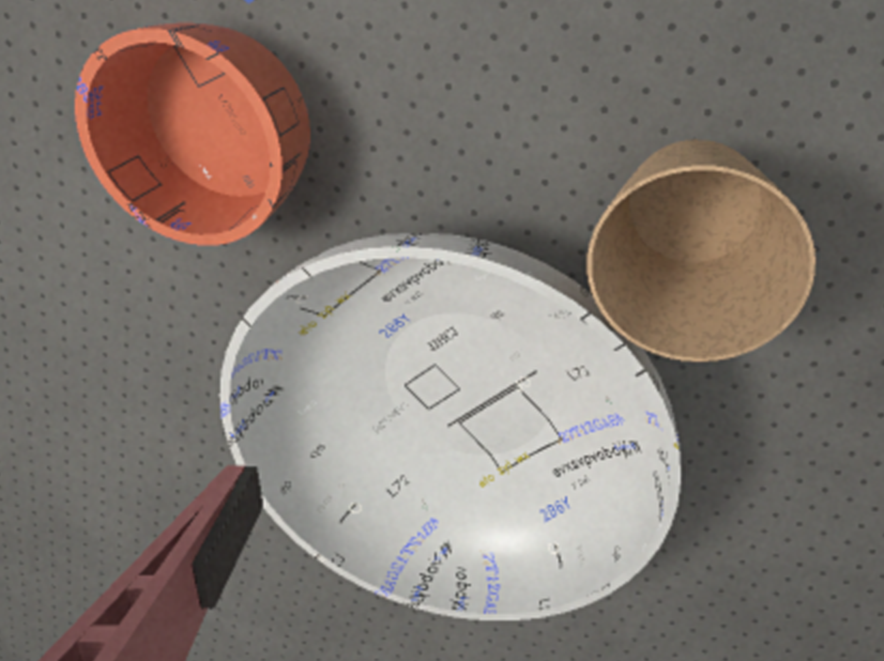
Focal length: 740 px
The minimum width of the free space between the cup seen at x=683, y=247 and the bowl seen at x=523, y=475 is 0.005 m.
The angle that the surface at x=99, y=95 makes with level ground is 87°.
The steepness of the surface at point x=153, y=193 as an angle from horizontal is 85°.
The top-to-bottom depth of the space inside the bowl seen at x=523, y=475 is 0.049 m.
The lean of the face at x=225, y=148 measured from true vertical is 90°.
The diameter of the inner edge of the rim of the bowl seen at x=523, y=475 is 0.183 m.
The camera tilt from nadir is 37°.
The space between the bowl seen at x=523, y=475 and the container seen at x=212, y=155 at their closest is 0.022 m.
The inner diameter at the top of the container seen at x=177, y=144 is 0.075 m.
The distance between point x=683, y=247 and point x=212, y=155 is 0.199 m.
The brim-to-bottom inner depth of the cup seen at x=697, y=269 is 0.053 m.
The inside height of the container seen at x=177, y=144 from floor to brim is 0.032 m.
